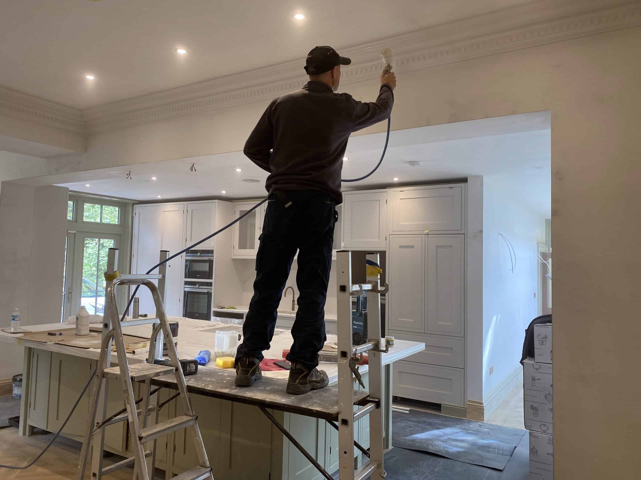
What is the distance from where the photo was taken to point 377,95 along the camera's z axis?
2.71 meters

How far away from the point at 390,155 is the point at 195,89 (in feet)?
5.82

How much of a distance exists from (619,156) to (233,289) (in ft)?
18.9

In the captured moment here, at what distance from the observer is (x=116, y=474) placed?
294 centimetres

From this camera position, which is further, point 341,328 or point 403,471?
point 403,471

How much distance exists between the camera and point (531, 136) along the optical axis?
11.1ft

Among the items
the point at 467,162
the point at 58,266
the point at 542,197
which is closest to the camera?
the point at 467,162

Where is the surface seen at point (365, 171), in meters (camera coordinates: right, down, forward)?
(0.49, -0.74, 4.86)

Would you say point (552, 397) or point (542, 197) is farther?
point (542, 197)

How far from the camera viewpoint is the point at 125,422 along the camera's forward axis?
292 cm

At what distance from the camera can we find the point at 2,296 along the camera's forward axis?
455 cm

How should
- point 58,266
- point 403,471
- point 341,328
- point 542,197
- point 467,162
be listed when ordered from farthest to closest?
point 542,197 > point 58,266 > point 467,162 > point 403,471 > point 341,328

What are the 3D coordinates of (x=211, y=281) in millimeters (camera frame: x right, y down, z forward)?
(-1615, 609, 6602)

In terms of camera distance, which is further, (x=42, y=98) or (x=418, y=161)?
(x=418, y=161)

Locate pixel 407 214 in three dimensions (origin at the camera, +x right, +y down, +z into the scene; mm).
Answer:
(1004, -298, 5141)

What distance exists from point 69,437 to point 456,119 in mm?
3410

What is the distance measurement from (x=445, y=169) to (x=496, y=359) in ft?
7.33

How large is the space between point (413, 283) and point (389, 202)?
99cm

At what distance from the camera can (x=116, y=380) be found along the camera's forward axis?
3002mm

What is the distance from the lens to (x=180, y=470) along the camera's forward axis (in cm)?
270

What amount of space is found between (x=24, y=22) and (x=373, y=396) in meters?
2.59

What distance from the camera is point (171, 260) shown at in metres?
6.99

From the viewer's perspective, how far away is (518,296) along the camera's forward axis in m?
6.34
